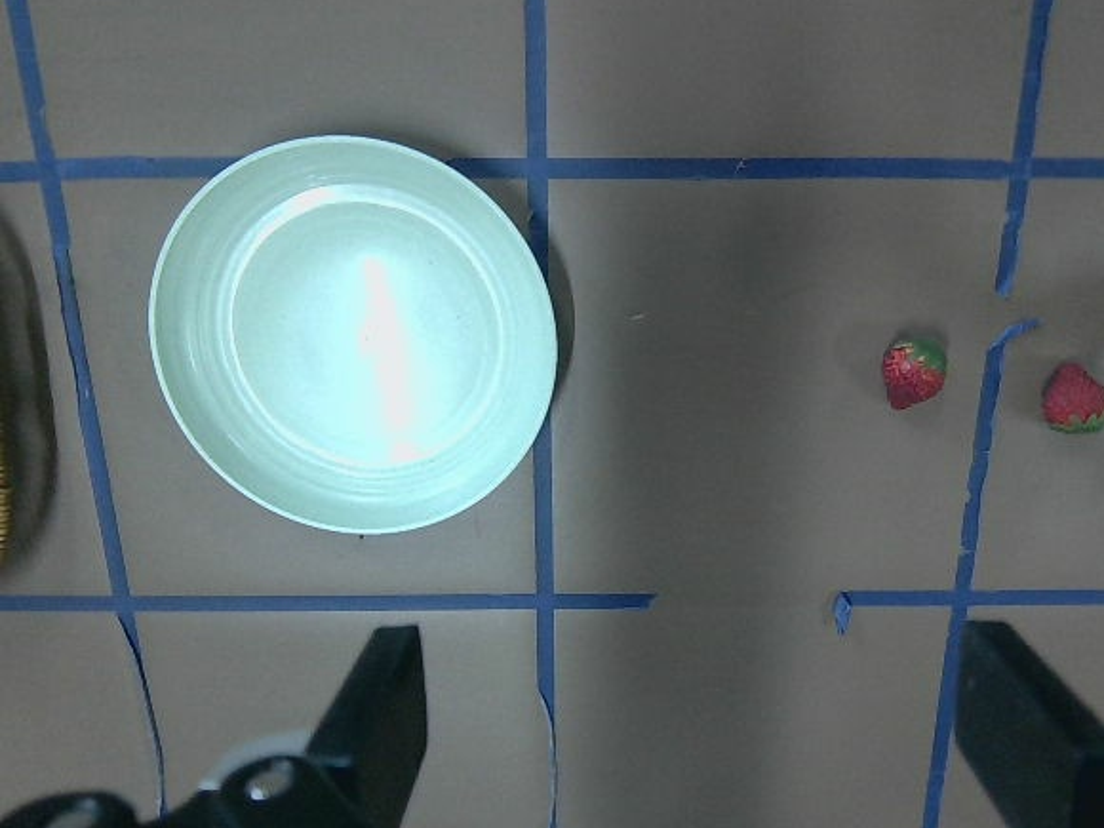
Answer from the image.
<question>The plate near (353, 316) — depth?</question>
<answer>Close to 45.1 cm.</answer>
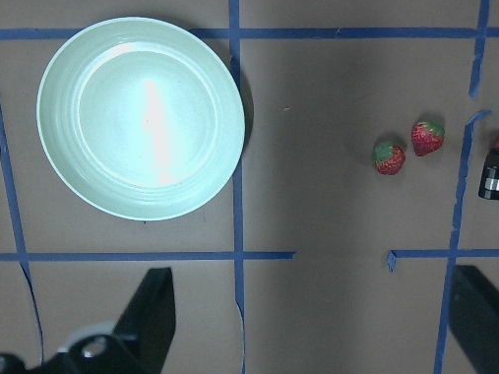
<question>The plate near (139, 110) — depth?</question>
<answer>Close to 45.6 cm.</answer>
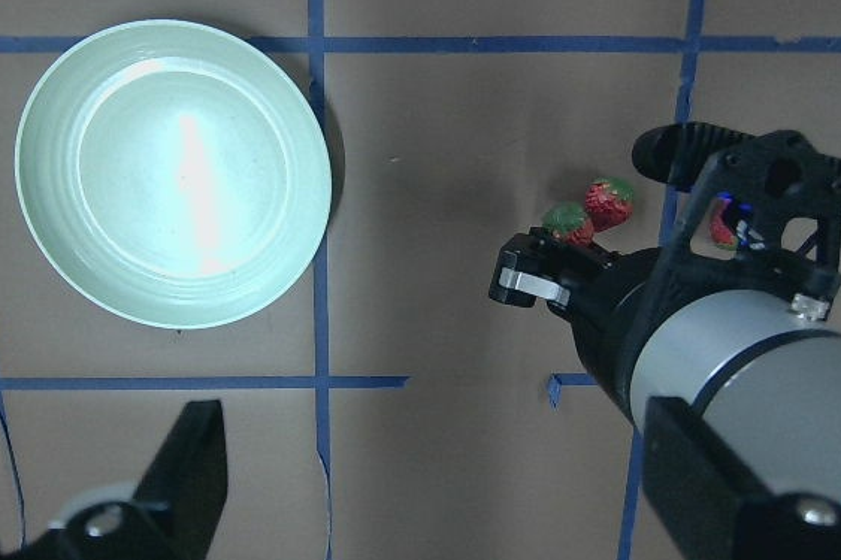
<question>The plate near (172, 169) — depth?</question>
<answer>Close to 45.7 cm.</answer>
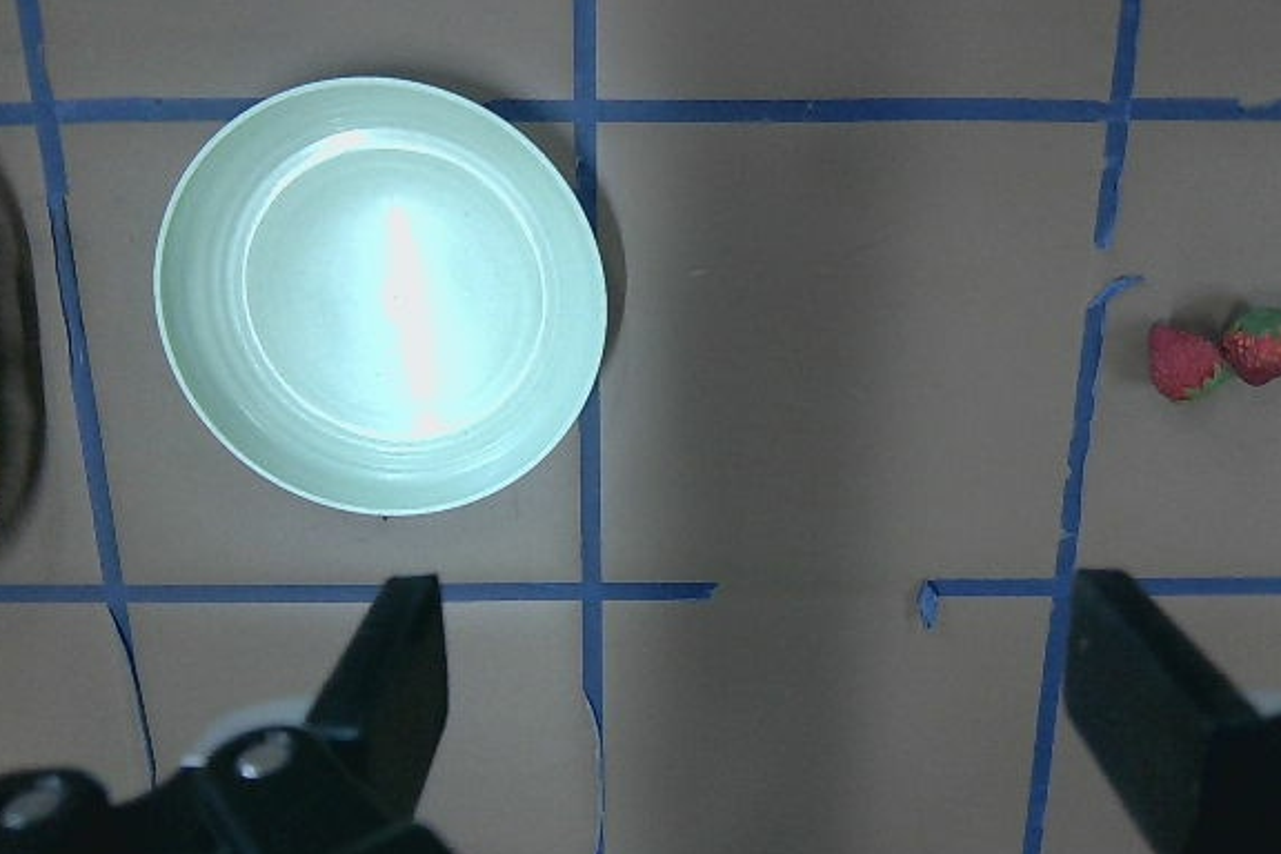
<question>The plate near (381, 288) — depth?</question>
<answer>Close to 47.6 cm.</answer>
